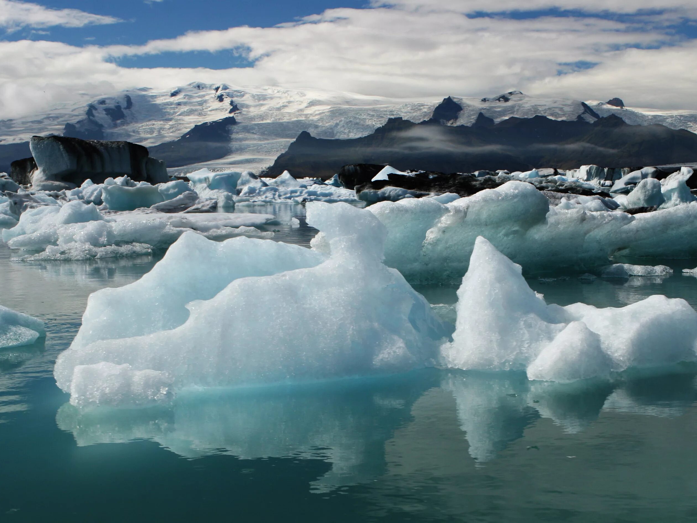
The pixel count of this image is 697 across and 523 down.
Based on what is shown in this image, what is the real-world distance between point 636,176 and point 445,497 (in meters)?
24.6

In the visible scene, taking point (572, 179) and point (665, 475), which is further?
point (572, 179)

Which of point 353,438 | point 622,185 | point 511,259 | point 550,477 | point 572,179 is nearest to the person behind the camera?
point 550,477

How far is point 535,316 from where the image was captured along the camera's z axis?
3.09 meters

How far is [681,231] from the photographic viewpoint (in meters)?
6.97

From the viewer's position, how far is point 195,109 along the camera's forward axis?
79139 millimetres

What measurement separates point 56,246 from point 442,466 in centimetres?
741

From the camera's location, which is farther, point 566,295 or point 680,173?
point 680,173

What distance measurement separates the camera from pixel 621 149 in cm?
7285

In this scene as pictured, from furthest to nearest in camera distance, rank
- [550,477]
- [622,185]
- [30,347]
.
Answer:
[622,185] → [30,347] → [550,477]

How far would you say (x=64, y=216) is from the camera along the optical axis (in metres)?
10.4

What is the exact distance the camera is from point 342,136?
2462 inches

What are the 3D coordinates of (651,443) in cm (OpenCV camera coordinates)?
(89, 54, 214)

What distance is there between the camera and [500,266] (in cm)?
316

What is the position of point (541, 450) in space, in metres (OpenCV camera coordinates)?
(0.56, 0.55, 2.12)

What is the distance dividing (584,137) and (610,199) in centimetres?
6801

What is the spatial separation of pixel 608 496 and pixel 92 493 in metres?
1.30

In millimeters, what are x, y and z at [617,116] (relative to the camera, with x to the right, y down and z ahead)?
(28351, -15283, 76290)

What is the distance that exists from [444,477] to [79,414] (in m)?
1.31

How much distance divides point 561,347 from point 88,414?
1761mm

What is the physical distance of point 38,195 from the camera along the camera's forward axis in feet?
62.4

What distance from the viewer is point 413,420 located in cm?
240

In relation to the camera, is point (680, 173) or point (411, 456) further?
point (680, 173)
